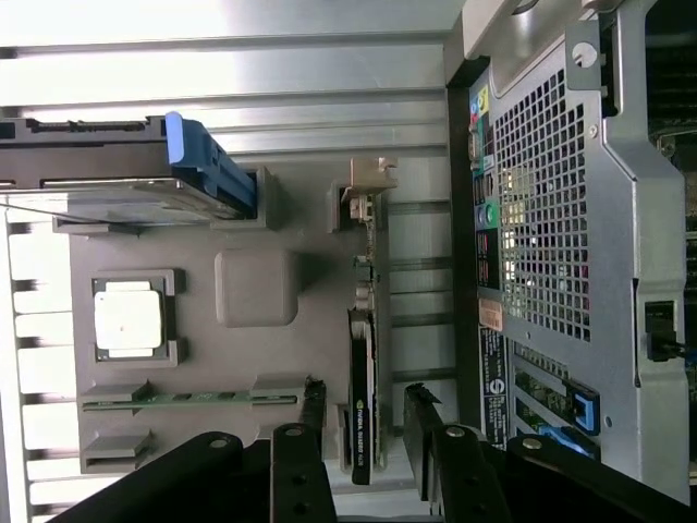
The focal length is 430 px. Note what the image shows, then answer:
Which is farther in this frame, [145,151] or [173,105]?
[173,105]

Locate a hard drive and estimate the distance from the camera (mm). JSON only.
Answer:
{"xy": [99, 170], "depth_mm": 144}

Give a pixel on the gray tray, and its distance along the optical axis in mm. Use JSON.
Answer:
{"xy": [218, 371], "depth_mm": 296}

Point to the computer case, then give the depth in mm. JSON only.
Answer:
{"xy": [554, 219], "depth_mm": 186}

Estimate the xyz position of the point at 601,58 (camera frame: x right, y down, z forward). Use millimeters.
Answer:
(90, -74, 151)

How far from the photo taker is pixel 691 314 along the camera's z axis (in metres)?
0.292

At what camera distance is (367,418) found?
225 millimetres

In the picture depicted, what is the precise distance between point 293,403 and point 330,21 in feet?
0.860

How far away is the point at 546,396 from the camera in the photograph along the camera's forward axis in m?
0.225

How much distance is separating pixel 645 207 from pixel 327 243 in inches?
7.69

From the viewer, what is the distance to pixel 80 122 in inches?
5.65

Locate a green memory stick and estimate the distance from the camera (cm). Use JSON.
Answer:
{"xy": [175, 398], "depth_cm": 27.9}

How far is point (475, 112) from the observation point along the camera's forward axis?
0.274 meters

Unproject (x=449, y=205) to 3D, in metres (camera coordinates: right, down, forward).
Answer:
(0.072, -0.043, 0.304)

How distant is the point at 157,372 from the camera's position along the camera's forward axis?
11.58 inches

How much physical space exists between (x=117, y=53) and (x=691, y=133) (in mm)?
398

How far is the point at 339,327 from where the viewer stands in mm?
300

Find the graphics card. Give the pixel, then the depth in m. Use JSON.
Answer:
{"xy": [361, 380], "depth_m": 0.224}

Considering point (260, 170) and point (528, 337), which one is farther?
point (260, 170)

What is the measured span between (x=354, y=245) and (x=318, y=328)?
0.206 feet

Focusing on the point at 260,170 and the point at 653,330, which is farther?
the point at 260,170

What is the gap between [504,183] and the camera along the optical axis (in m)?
0.239

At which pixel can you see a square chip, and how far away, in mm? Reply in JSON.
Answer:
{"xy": [129, 319], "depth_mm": 277}
